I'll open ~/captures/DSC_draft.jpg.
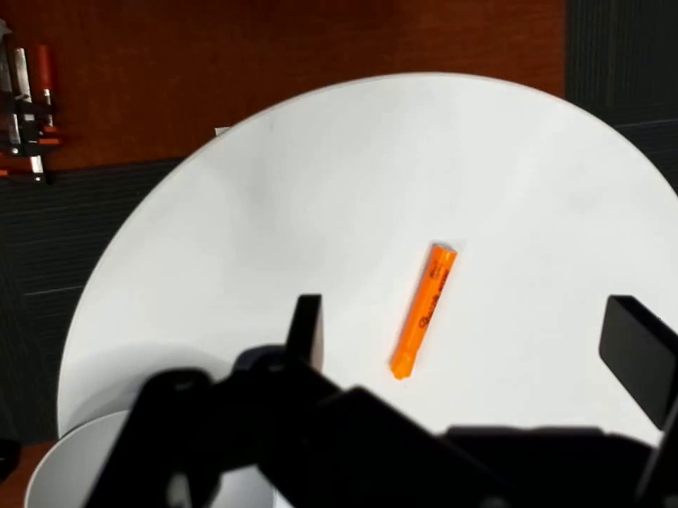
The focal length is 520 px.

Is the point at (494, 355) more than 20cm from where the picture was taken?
Yep
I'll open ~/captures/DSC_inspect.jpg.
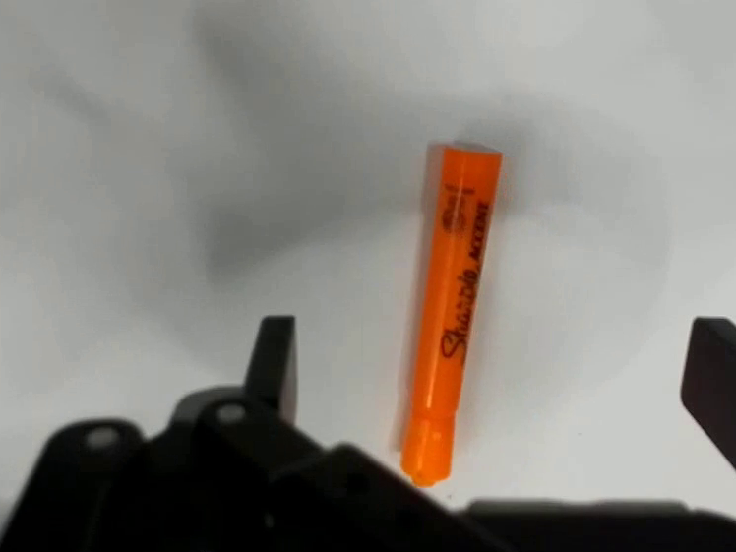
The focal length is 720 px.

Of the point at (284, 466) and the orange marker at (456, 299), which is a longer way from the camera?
The orange marker at (456, 299)
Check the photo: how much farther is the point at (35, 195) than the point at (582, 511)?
12.3cm
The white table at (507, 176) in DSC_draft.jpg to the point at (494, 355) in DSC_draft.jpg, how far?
16.0cm
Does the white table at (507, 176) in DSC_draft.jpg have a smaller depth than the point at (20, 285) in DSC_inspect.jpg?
Nope
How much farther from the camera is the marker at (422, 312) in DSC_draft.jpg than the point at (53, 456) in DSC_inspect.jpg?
29.5cm
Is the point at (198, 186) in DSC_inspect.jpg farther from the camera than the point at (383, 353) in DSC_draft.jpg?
Nope
